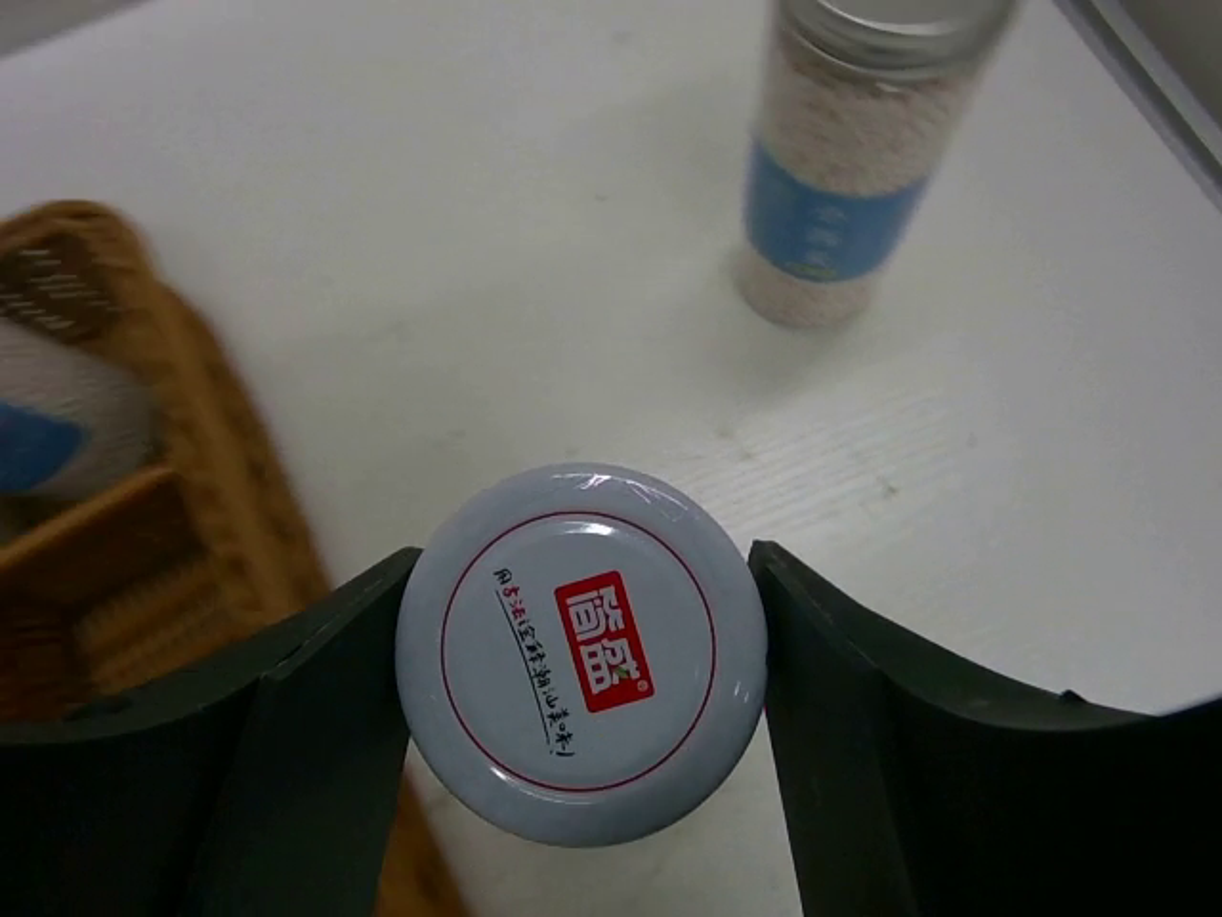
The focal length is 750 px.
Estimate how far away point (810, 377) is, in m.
0.300
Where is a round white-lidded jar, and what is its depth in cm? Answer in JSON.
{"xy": [583, 639], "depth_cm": 11.5}
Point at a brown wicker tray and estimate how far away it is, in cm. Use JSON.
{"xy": [128, 583], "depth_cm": 28.7}
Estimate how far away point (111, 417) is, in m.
0.279
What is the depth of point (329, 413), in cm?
31.3
